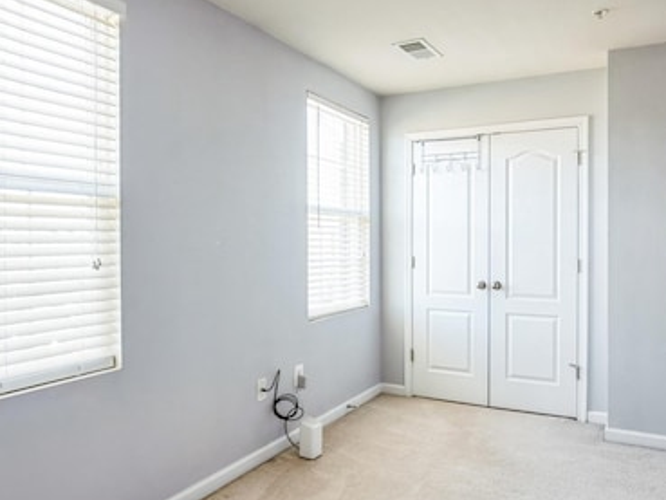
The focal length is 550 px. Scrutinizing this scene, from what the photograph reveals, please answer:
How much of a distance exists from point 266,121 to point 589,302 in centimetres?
263

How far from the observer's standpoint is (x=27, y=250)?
211 centimetres

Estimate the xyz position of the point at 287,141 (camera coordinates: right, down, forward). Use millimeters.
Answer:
(-284, -701, 3559)

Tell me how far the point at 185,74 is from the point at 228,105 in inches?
13.4

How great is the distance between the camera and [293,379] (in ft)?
11.8

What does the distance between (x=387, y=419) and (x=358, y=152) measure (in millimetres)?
2091

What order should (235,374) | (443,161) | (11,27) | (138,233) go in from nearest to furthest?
(11,27), (138,233), (235,374), (443,161)

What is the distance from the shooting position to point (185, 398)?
2775mm

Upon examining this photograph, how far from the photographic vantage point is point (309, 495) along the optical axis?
114 inches

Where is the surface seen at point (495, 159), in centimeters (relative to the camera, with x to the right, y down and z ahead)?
(129, -71, 427)

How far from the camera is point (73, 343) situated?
2276mm

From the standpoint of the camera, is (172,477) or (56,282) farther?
(172,477)

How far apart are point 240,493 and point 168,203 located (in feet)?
5.05

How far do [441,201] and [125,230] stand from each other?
276cm

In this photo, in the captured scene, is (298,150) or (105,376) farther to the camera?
(298,150)

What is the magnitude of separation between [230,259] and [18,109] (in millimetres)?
1293

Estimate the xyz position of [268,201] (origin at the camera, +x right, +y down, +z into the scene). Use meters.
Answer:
(-0.39, -0.30, 3.38)

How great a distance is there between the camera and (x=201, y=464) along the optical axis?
2882mm

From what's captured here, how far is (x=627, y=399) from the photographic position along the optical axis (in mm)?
3506

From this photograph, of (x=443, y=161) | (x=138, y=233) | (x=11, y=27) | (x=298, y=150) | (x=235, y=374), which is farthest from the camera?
(x=443, y=161)

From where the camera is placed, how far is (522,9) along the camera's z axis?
2.88m

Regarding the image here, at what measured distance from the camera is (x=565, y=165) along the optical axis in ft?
13.1

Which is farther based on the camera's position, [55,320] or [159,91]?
[159,91]
